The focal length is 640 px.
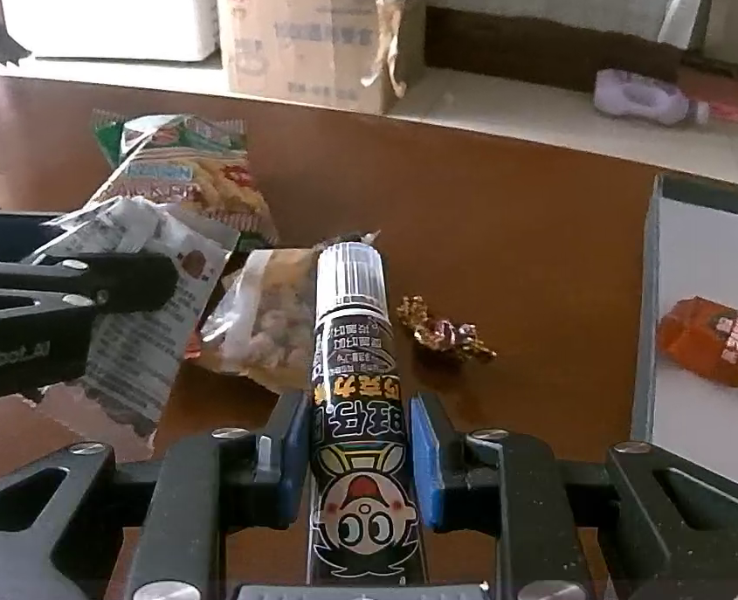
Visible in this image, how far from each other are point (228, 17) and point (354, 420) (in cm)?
167.5

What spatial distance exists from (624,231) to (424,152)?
0.514ft

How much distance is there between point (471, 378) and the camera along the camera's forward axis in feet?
0.98

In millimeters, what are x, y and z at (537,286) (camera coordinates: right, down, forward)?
(93, -7, 352)

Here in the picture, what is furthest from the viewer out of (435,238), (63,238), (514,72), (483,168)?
(514,72)

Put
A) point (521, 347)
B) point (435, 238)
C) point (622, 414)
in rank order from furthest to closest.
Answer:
point (435, 238) → point (521, 347) → point (622, 414)

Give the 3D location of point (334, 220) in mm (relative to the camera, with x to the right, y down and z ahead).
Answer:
(-21, -49, 399)

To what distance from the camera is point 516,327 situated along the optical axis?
326 mm

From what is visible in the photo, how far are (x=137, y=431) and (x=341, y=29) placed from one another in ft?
4.77

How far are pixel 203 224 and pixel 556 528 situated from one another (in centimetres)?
19.0

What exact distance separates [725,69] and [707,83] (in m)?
0.22

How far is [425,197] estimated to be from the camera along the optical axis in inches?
16.57

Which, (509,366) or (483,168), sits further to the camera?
(483,168)

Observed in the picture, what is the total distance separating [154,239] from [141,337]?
3.3 cm

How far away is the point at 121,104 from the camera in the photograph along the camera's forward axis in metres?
0.55

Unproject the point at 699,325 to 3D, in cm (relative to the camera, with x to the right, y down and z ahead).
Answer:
(15.7, 1.4, 28.3)

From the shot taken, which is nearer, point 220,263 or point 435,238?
point 220,263

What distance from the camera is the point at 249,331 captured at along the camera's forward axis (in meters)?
0.27

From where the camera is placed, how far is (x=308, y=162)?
45.6cm

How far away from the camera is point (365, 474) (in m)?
0.11

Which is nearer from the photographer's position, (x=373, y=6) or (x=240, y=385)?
(x=240, y=385)

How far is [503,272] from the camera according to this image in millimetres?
361

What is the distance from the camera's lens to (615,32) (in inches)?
62.35
